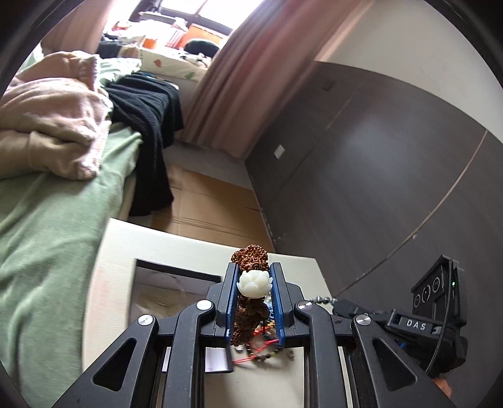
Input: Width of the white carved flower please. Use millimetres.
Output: 20 mm
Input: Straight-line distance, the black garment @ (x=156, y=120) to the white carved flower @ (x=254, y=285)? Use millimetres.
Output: 641 mm
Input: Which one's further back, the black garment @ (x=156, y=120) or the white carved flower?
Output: The black garment
